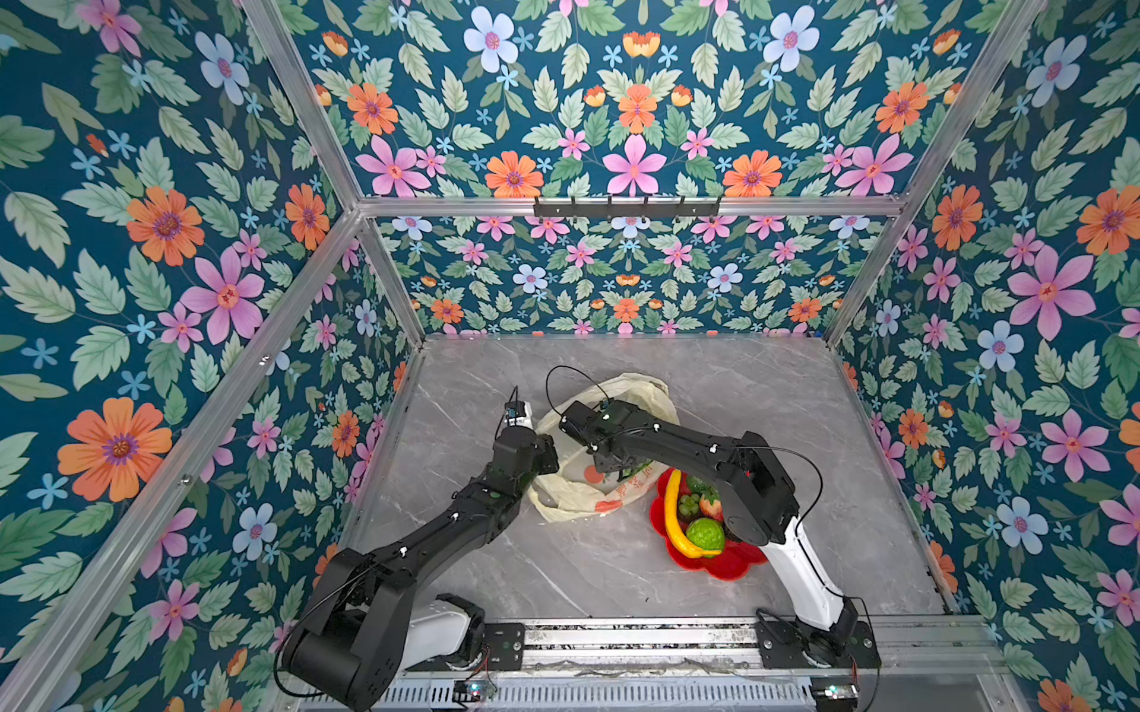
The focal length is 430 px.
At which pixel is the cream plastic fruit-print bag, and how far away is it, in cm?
(579, 489), 87.7 cm
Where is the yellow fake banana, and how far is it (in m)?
(681, 539), 0.818 m
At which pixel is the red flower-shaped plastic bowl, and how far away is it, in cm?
(737, 558), 82.7 cm
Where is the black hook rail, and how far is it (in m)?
(543, 211), 0.944 m
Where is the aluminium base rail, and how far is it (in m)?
(674, 642), 0.768 m
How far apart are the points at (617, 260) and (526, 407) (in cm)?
47.8
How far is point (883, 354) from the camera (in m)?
1.054
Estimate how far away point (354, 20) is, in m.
0.711
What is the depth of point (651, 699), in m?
0.709
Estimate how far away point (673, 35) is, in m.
0.717
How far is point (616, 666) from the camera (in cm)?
74.5
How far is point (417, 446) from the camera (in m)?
1.014
